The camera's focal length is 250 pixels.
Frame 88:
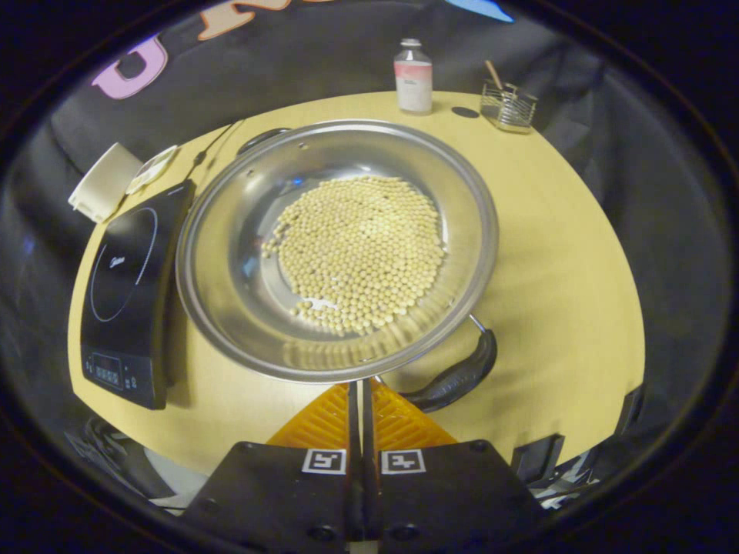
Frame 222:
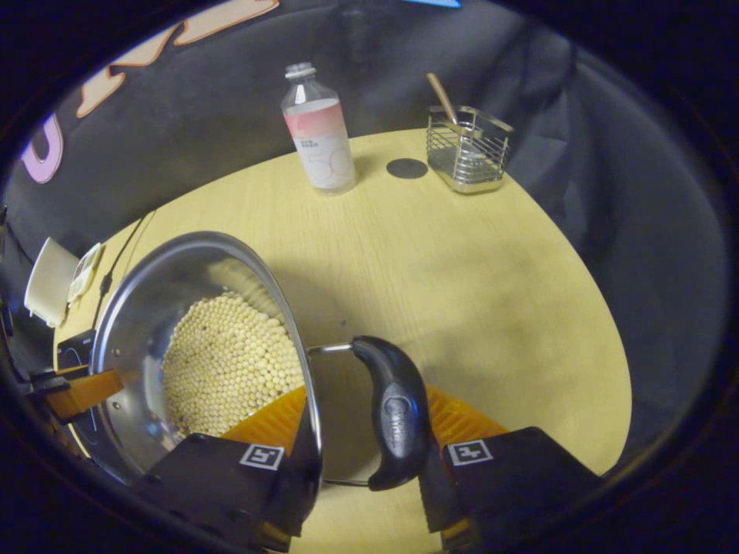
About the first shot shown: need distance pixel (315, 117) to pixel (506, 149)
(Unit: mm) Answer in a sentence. It comes to 326 millimetres.
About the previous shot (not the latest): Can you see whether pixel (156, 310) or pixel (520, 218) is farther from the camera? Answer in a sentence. Pixel (520, 218) is farther.
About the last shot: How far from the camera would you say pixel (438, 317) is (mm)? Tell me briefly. About 203 millimetres from the camera.
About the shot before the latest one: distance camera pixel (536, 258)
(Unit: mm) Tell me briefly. About 204 millimetres from the camera.
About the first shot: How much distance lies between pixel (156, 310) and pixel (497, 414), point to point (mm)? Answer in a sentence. It's about 325 millimetres.
